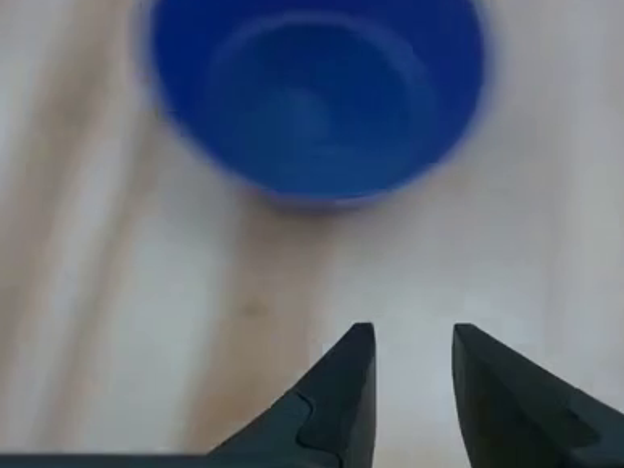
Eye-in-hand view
For the point at (x=208, y=73) and the point at (x=524, y=442), whose distance to the camera is larger? Tell me briefly.
=> the point at (x=208, y=73)
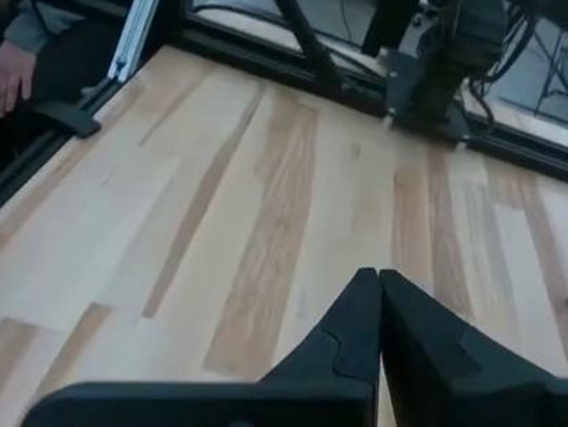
For the point at (x=192, y=52) and the point at (x=62, y=139), whose distance to the camera is larger? Tell me briefly.
=> the point at (x=192, y=52)
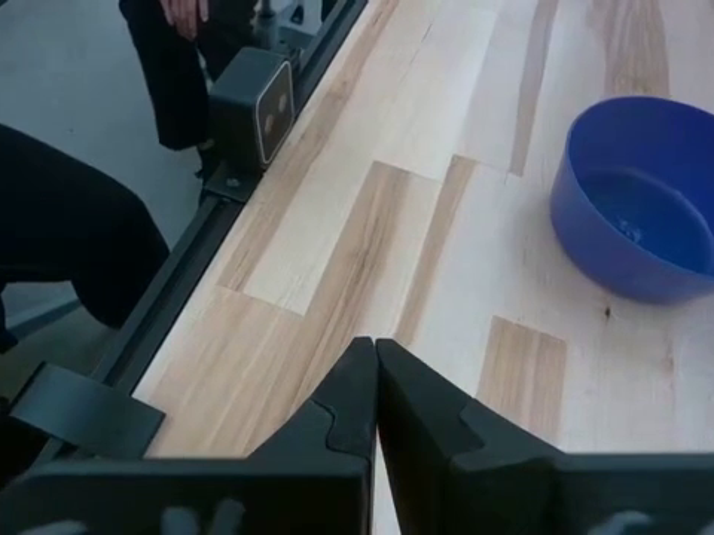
For the point at (x=360, y=364) and the point at (x=539, y=329), whose distance to the camera is larger? Tell me briefly.
=> the point at (x=539, y=329)
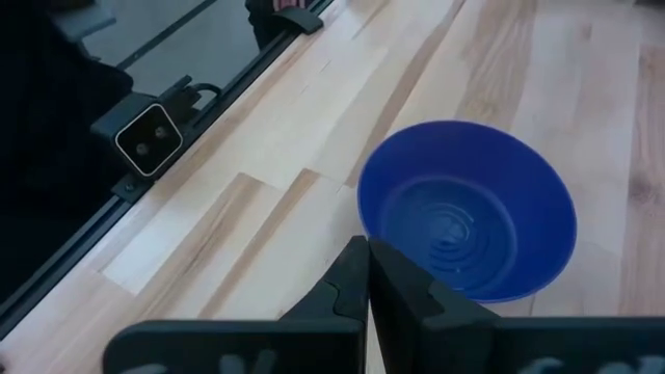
For the point at (x=74, y=293) and the point at (x=469, y=21), whose distance to the camera is larger? Tell me briefly.
=> the point at (x=469, y=21)
